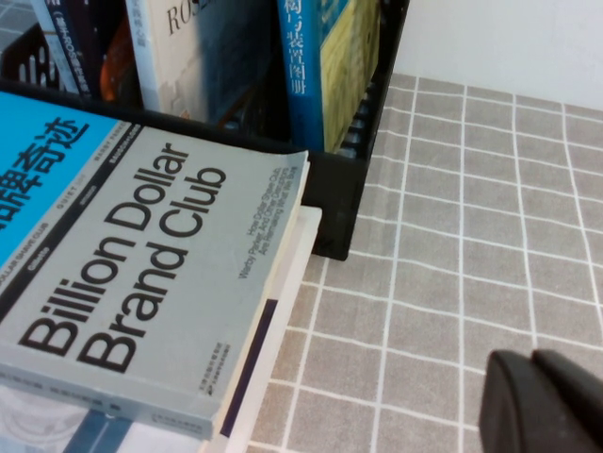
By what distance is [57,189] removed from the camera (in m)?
0.314

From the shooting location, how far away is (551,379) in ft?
0.328

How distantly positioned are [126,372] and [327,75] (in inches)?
9.88

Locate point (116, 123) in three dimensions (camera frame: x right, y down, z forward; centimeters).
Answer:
(-11.3, -7.1, 35.6)

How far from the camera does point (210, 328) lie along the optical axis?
26.3 cm

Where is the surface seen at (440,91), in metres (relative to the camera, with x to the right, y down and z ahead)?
(0.143, -0.150, 0.582)

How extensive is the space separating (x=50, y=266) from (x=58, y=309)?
26mm

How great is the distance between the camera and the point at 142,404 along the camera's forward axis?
0.241 m

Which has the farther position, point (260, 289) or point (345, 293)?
point (345, 293)

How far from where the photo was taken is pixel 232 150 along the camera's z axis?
0.349 metres

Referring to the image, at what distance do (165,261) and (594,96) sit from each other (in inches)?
19.27

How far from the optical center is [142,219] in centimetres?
30.5

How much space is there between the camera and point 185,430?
0.247 m

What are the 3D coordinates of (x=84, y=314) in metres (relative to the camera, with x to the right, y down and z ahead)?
(-0.098, 0.035, 0.263)

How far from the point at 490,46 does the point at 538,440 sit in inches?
21.46

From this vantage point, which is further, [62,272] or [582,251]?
[582,251]

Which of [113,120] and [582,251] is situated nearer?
[113,120]

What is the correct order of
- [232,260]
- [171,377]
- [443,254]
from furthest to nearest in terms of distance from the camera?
[443,254] → [232,260] → [171,377]

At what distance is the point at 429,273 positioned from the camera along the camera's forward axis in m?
0.415

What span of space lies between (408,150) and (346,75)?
0.098 meters

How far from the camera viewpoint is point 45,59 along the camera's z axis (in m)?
0.414

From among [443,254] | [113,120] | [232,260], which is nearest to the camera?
[232,260]

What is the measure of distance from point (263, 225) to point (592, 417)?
0.233 meters
